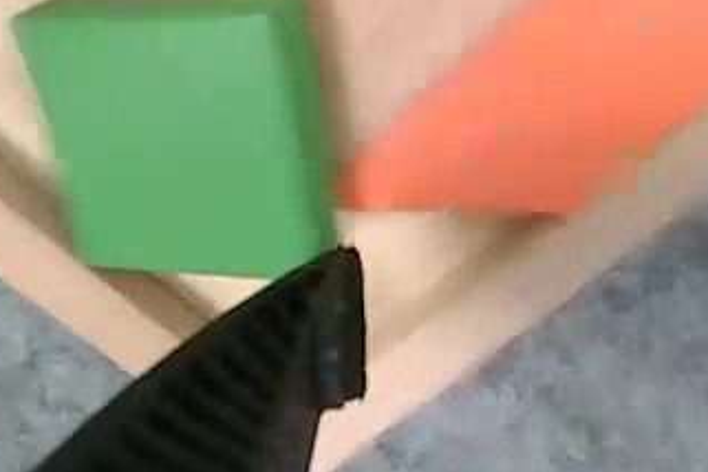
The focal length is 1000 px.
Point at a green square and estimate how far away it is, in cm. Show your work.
Location: (175, 126)
Endpoints: (57, 149), (324, 118)
Apparent span = √((324 - 57)² + (149 - 118)²) = 269 px
Real span ≈ 3.5 cm
Distance = focal length · real span / apparent span = 1000 · 3.5 / 269 = 13.0 cm
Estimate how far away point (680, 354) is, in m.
0.16
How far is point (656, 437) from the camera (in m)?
0.16
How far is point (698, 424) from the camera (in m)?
0.16
